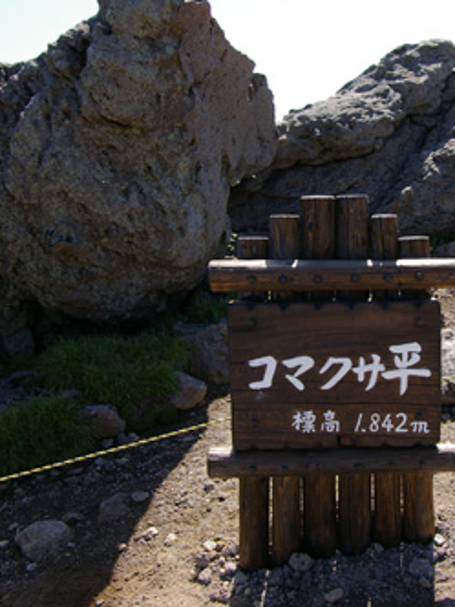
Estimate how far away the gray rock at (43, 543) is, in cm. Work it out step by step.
Edges: (14, 539), (71, 539)
Actual size ≈ 39.3 cm
Size in pixels = 71 − 14 = 57 px
Focal length ≈ 650 px
Depth = focal length × actual size / size in pixels = 650 × 39.3 / 57 = 448.2 cm
